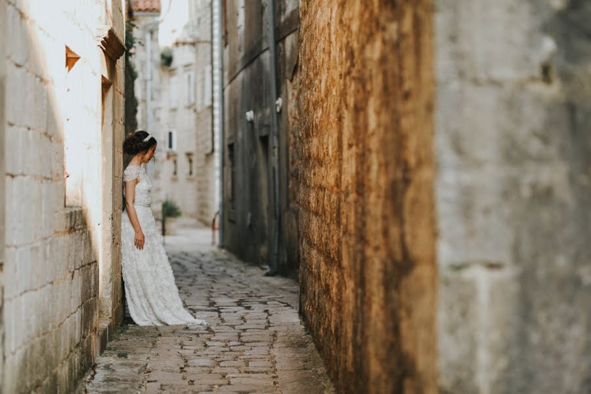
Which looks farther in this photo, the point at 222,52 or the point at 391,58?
the point at 222,52

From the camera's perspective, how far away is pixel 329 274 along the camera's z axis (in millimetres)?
5293

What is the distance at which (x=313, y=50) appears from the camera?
641 cm

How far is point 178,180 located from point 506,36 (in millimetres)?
35009

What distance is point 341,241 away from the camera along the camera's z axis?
4719mm

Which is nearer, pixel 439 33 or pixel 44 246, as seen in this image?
pixel 439 33

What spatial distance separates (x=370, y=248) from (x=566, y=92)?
4.24 feet

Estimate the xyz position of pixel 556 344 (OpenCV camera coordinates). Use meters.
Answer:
(0.88, 0.50, 2.70)

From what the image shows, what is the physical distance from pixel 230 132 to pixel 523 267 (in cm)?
1450

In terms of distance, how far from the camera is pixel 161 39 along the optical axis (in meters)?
21.7

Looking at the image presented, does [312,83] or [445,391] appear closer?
[445,391]

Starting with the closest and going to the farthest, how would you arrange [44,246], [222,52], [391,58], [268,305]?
[391,58], [44,246], [268,305], [222,52]

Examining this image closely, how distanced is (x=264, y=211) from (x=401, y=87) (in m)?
10.2

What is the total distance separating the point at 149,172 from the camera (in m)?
18.8

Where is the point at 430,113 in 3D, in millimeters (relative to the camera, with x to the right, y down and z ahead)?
(448, -278, 2654)

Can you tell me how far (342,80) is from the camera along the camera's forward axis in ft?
15.5

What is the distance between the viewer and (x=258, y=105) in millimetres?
13547

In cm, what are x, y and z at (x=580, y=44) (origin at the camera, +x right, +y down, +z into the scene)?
(99, -53, 278)

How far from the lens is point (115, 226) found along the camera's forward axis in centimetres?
691

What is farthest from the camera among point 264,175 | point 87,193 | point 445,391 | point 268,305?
point 264,175

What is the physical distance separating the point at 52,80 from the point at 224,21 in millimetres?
13626

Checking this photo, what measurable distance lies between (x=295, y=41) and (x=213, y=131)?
12.5 metres

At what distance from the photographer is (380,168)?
344 centimetres
